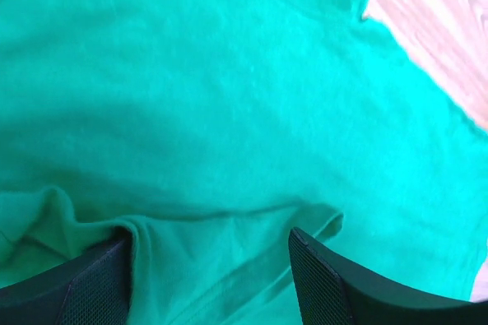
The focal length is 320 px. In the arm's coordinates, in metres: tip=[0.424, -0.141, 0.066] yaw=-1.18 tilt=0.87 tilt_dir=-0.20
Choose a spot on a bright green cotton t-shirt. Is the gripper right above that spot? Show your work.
Bright green cotton t-shirt: at (212, 122)
Spot straight below the gripper: (171, 214)
Offset right in the image ≈ 0.027 m
Offset up in the image ≈ 0.053 m
Image right, in the arm's axes = (cos(yaw), sin(yaw)) = (cos(-1.18), sin(-1.18)) = (0.381, -0.925)
Image up, in the arm's axes = (-sin(yaw), cos(yaw)) = (0.925, 0.381)
Move = offset right · image right + offset up · image up = 0.027 · (0.381, -0.925) + 0.053 · (0.925, 0.381) = (0.059, -0.005) m
Target = tip + move = (0.424, -0.141) + (0.059, -0.005) = (0.483, -0.146) m
Length of the move = √(0.059² + (-0.005)²) = 0.059 m
Lined up (within 0.02 m)? 0.059 ≥ 0.02, so no
